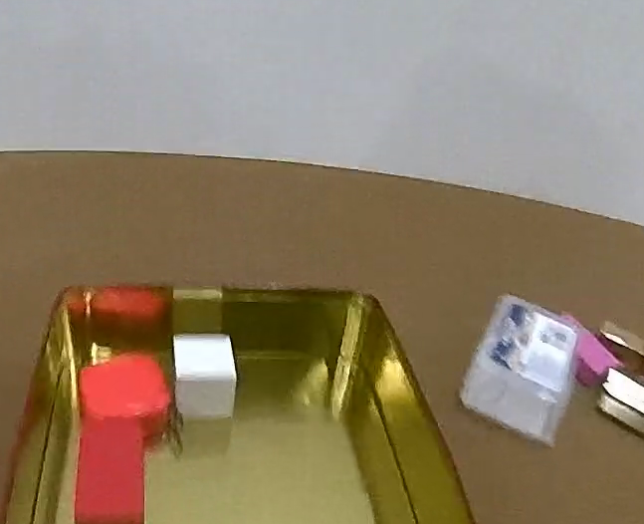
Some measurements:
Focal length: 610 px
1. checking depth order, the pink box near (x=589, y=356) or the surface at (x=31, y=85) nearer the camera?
pink box near (x=589, y=356)
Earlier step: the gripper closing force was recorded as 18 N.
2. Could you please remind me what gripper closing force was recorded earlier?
18 N
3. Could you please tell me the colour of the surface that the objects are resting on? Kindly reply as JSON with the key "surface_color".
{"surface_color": "brown"}
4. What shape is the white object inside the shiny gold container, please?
A cube
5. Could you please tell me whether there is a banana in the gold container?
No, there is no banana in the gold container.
